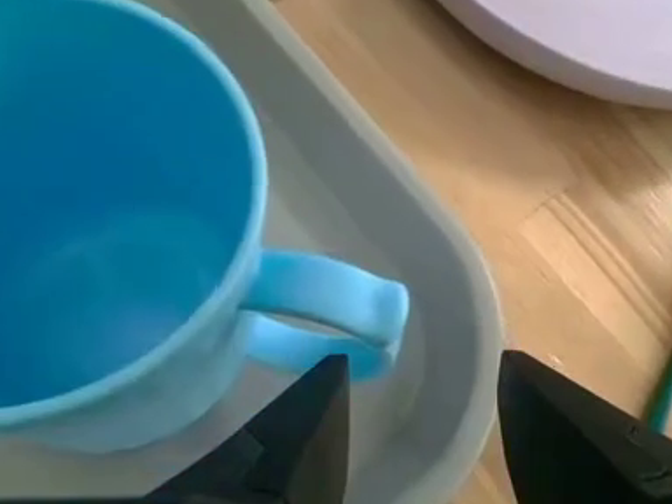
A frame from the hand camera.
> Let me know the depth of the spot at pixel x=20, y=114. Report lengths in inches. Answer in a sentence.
Along the camera's viewing axis, the spot at pixel x=20, y=114 is 5.1 inches out.
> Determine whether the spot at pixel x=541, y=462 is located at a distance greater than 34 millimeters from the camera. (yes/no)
yes
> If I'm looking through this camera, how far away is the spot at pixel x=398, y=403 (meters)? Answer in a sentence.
The distance between the lens and the spot at pixel x=398, y=403 is 0.188 meters.
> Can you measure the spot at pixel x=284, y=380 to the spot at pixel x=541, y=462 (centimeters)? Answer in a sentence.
Measured in 3D, the distance from the spot at pixel x=284, y=380 to the spot at pixel x=541, y=462 is 11.9 centimeters.
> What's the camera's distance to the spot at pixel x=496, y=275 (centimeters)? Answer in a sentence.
The distance between the lens and the spot at pixel x=496, y=275 is 21.5 centimeters.
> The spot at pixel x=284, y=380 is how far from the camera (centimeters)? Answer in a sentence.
The camera sees the spot at pixel x=284, y=380 at a depth of 18.8 centimeters.
